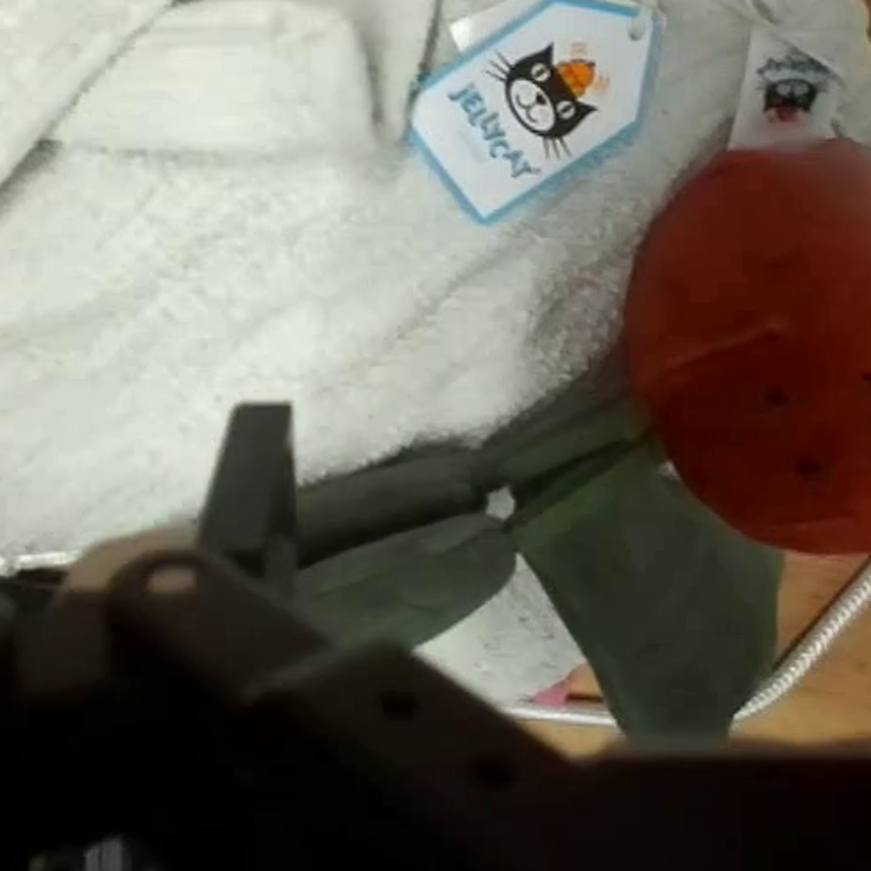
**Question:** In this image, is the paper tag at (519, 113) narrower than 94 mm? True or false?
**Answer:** True.

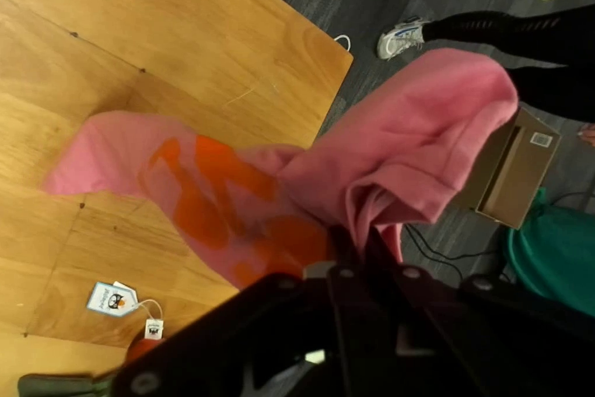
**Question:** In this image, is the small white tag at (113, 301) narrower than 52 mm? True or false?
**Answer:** True.

